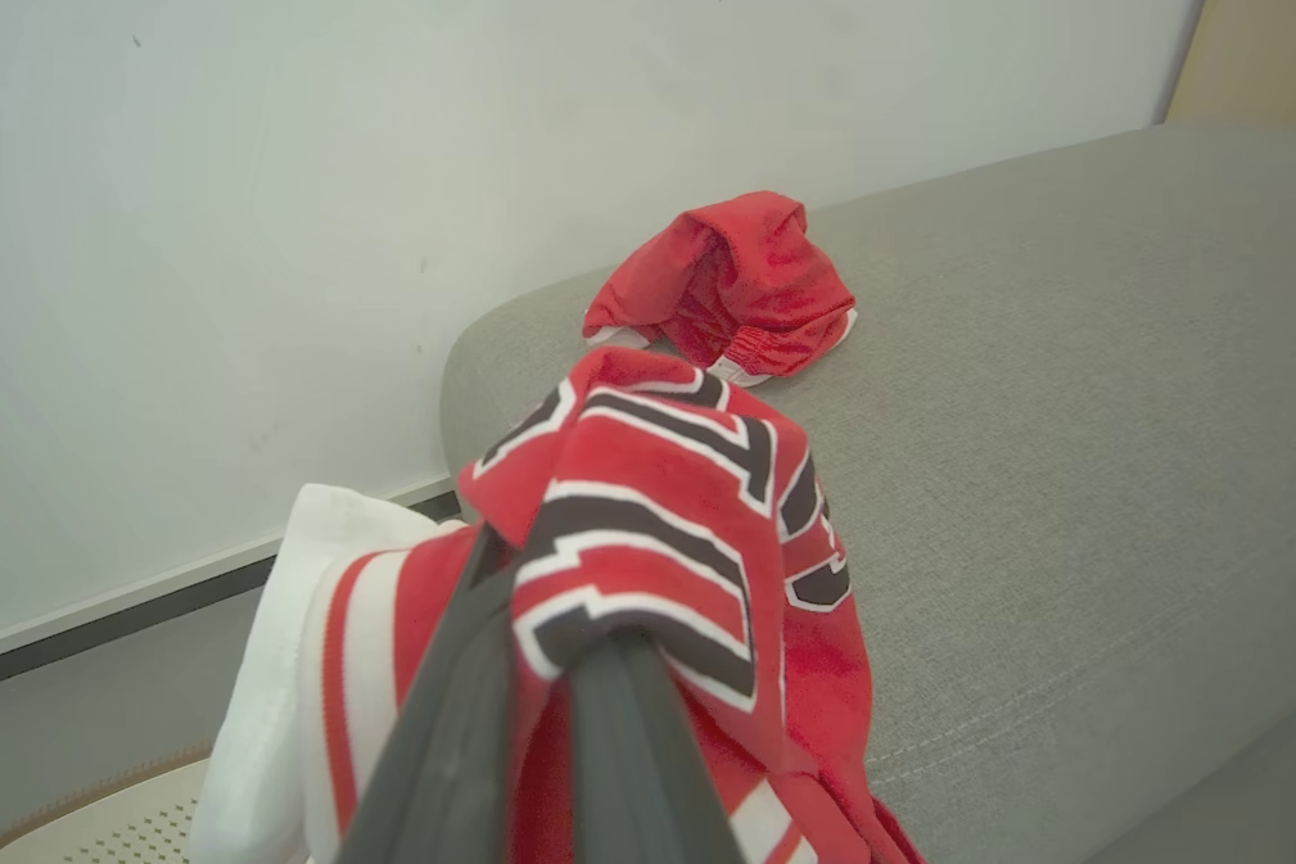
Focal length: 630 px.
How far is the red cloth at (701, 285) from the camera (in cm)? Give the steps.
Actual size ≈ 11.0 cm
Edge pixels: (668, 226), (755, 381)
Size in the image = √((755 − 668)² + (381 − 226)²) = 178 px
Distance = focal length × actual size / size in the image = 630 × 11.0 / 178 = 38.9 cm
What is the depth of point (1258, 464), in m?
0.315
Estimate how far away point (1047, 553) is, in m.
0.300
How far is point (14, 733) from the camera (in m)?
0.683
